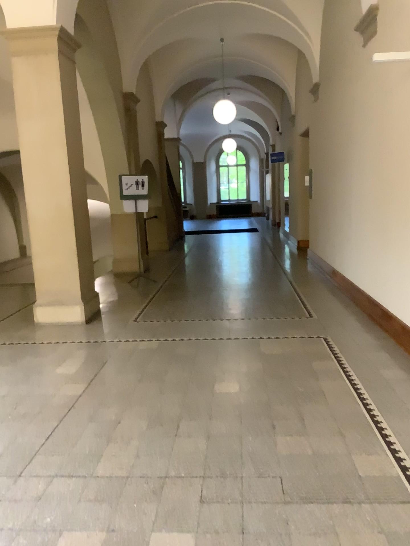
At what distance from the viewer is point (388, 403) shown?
3043 mm

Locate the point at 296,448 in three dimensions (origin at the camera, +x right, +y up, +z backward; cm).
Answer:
(53, -103, -261)

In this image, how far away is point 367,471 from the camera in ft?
7.79

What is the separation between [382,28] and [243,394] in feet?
12.1

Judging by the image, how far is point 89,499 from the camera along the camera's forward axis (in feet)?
7.34

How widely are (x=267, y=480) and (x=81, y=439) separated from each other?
1.16m

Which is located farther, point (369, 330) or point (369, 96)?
point (369, 96)

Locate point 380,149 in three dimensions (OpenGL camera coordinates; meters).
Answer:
(1.79, 1.20, -4.66)

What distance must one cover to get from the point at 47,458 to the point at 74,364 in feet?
4.85

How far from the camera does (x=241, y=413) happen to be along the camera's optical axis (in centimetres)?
303

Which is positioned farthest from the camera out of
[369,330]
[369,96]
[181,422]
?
[369,96]

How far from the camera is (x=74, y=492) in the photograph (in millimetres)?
2289

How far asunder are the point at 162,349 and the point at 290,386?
4.62 feet

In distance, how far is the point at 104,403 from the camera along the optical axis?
3.27 meters

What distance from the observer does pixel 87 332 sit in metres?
5.00

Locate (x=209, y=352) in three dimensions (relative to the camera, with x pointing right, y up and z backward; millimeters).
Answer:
(48, -788, -4238)

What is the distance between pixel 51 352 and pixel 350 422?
112 inches

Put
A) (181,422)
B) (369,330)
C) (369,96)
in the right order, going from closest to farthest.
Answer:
(181,422)
(369,330)
(369,96)

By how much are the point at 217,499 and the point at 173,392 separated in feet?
4.10

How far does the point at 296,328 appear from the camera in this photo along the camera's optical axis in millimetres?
4723

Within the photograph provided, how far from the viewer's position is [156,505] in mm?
2170

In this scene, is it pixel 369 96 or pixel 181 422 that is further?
pixel 369 96
